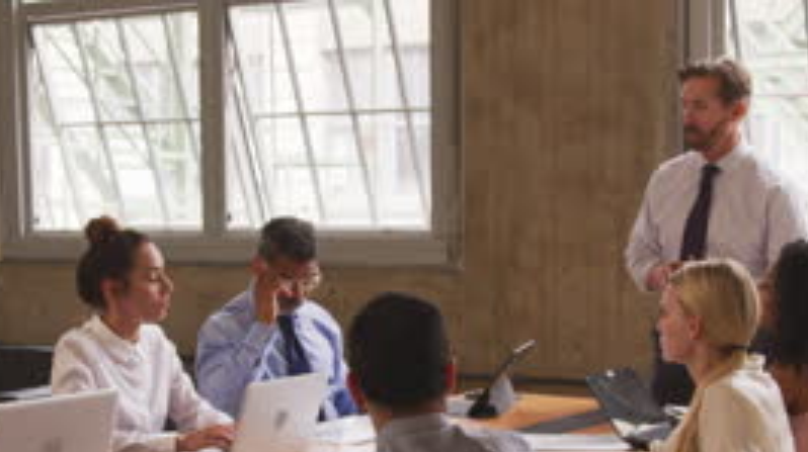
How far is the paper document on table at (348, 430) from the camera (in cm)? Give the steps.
Edge pixels: (314, 435), (373, 428)
Physical size ≈ 16.4 cm
Size in pixels = √((373 - 314)² + (435 - 428)²) = 59 px
Focal length ≈ 1610 px
Depth = focal length · physical size / size in pixels = 1610 · 16.4 / 59 = 447.5 cm
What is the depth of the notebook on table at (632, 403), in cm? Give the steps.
Edge pixels: (602, 371), (659, 441)
Physical size ≈ 25.5 cm
Size in pixels = √((659 - 602)² + (441 - 371)²) = 90 px
Depth = focal length · physical size / size in pixels = 1610 · 25.5 / 90 = 456.2 cm
